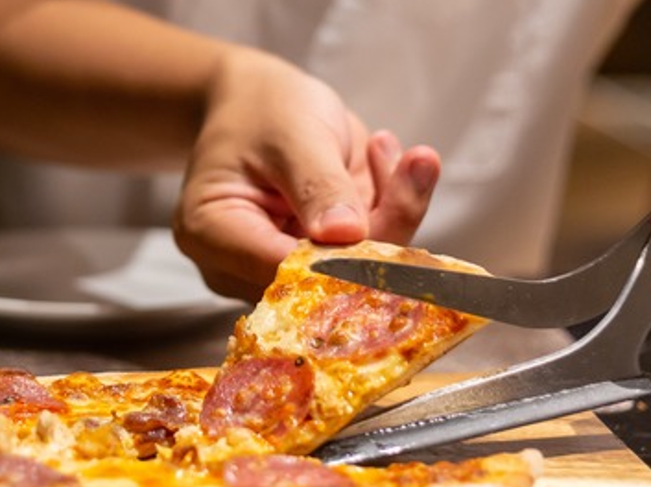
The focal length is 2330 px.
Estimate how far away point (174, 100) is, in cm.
102.9
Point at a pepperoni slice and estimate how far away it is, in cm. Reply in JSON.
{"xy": [4, 480], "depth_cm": 74.2}
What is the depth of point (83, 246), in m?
1.118
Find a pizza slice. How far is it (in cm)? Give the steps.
Location: (325, 349)
Opposite edges: (200, 427), (473, 264)
Apparent size = sqrt((473 - 200)^2 + (427 - 264)^2) = 318 px
True size ≈ 11.3 cm
Distance = focal length * true size / apparent size = 2330 * 11.3 / 318 = 82.8 cm
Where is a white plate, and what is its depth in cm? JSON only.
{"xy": [59, 279], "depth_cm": 107.9}
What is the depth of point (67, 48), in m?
1.069
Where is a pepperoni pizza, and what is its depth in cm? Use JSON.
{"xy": [59, 451], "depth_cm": 78.1}
